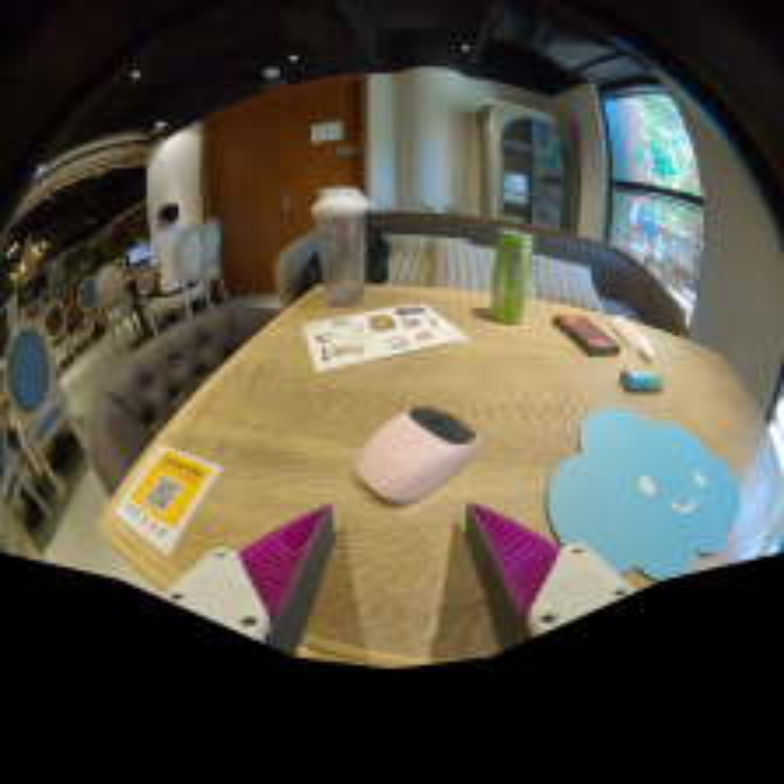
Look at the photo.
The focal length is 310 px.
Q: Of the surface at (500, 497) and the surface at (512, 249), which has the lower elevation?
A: the surface at (500, 497)
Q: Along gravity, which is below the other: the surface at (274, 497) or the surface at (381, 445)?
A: the surface at (274, 497)
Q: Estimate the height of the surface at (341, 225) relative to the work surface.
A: 15.7 cm
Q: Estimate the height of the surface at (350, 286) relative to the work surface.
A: 4.3 cm
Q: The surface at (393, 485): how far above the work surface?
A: 1.7 cm
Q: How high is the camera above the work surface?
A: 19.5 cm
